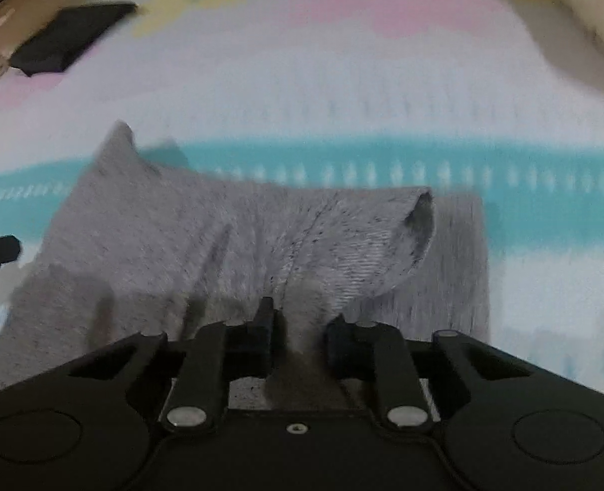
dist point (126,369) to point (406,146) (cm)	25
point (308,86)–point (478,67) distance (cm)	18
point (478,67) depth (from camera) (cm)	32
